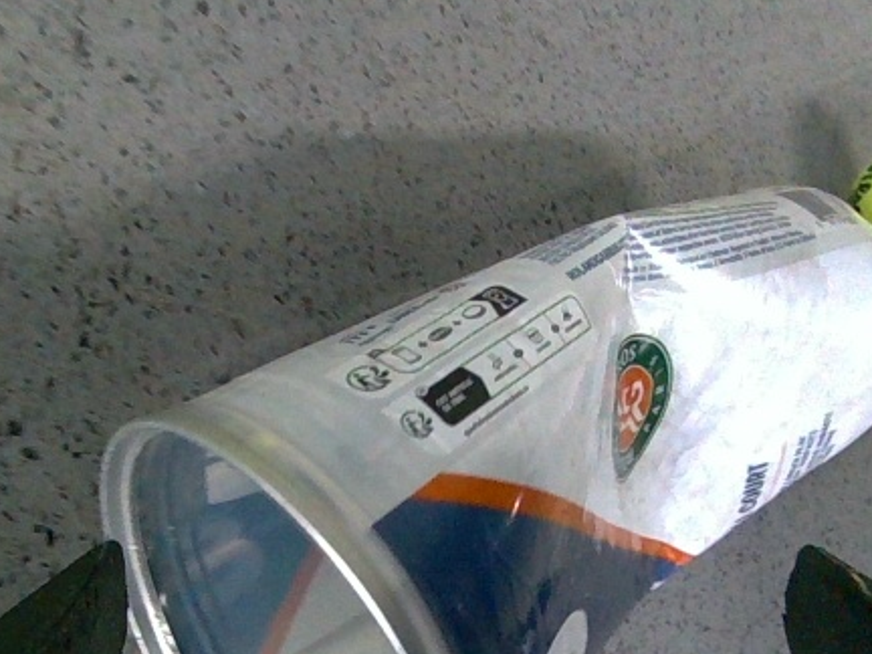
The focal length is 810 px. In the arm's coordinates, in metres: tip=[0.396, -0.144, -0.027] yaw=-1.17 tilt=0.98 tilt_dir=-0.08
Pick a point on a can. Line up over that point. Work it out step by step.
Can: at (390, 533)
Going straight down, the gripper lands at: (445, 579)
Gap right in the picture ≈ -0.011 m
Gap up in the picture ≈ 0.004 m
Picture right, in the arm's axes = (cos(yaw), sin(yaw)) = (cos(-1.17), sin(-1.17)) = (0.390, -0.921)
Picture up, in the arm's axes = (-sin(yaw), cos(yaw)) = (0.921, 0.390)
Move = gap right × picture right + gap up × picture up = -0.011 × (0.390, -0.921) + 0.004 × (0.921, 0.390) = (-0.001, 0.012) m
New position = tip + move = (0.396, -0.144) + (-0.001, 0.012) = (0.395, -0.132) m
Distance to move = √((-0.001)² + 0.012²) = 0.012 m
Lined up before moving (within 0.02 m)? 0.012 < 0.02, so yes
